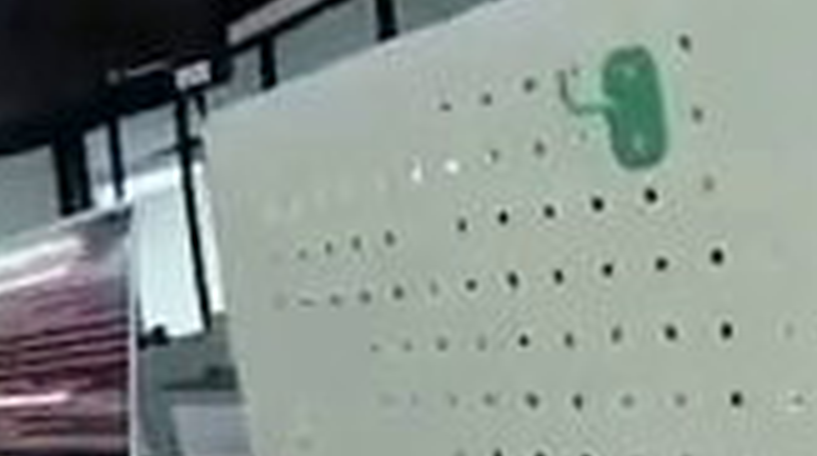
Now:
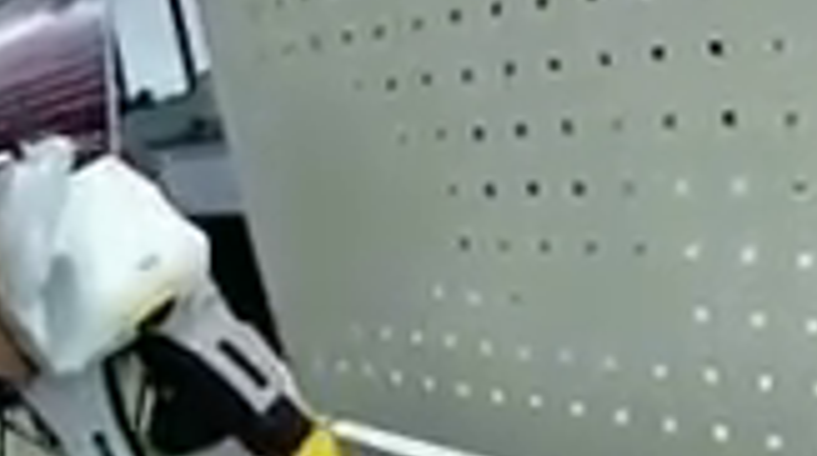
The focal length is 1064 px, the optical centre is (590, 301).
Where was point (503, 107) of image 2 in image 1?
[524, 431]
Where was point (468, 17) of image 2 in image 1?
[493, 343]
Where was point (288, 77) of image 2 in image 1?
[311, 379]
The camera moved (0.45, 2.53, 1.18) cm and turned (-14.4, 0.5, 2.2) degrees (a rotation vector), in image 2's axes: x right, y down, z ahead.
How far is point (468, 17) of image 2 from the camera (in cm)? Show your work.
In image 1: (493, 343)
Lens distortion: too large to triangulate
Depth: about 43.3 cm
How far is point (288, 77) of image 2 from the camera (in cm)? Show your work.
In image 1: (311, 379)
Lens distortion: too large to triangulate
Depth: about 52.9 cm
